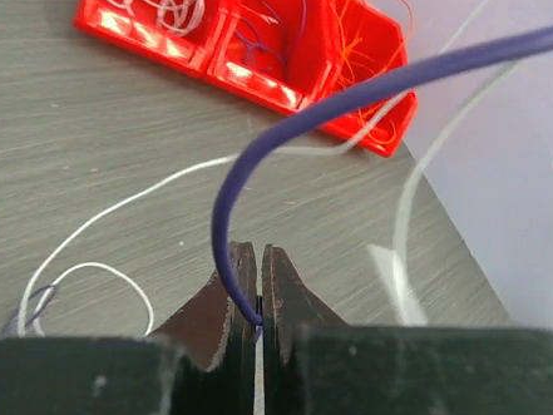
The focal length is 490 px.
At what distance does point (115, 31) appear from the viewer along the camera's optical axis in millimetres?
417

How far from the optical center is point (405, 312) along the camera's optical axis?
0.509 metres

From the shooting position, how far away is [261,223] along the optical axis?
18.09 inches

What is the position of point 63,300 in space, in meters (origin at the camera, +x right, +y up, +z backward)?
(-0.146, -0.063, -0.334)

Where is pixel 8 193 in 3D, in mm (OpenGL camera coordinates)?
(-190, 10, -343)

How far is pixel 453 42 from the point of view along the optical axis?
0.628m

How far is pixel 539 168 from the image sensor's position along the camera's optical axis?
23.48 inches

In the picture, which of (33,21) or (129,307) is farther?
(33,21)

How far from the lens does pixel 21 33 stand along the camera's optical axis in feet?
1.331

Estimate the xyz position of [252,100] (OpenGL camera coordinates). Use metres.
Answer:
(-0.024, 0.108, -0.496)

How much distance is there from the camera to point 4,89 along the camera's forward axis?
1.232 feet

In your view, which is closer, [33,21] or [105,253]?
[105,253]

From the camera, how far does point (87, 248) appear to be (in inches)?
14.08

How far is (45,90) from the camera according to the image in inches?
15.55

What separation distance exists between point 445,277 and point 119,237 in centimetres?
37.9

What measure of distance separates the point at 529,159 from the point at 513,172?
2.6 cm

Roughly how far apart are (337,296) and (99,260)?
0.734 feet

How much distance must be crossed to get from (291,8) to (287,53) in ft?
0.192

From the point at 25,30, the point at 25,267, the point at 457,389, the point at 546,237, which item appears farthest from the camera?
the point at 546,237

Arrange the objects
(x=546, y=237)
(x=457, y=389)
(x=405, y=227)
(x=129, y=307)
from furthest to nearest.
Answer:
(x=546, y=237) > (x=405, y=227) > (x=129, y=307) > (x=457, y=389)

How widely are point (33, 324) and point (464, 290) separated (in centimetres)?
46.7

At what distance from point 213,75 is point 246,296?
0.391 metres
